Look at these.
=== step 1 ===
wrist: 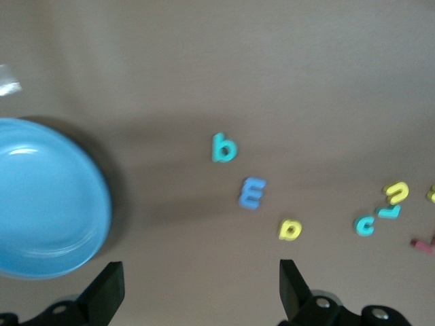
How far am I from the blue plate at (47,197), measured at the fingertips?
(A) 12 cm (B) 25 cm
B
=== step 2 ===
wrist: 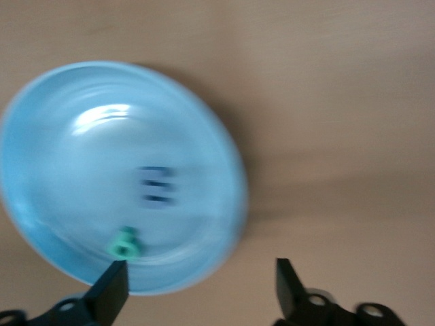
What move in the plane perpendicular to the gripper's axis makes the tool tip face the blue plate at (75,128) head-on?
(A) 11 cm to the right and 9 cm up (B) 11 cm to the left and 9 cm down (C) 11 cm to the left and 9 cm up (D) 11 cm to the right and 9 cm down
C
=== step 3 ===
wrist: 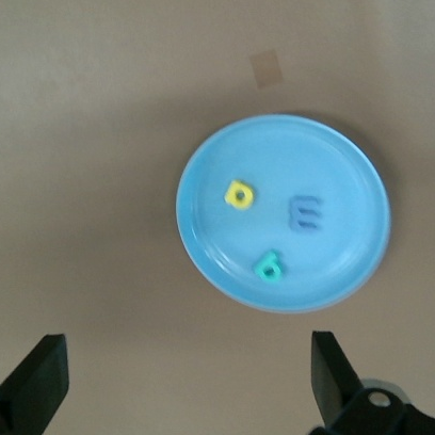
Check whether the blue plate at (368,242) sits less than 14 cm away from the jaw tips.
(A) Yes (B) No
B
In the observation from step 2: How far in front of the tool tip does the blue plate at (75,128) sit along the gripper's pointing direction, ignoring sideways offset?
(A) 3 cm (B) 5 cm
B
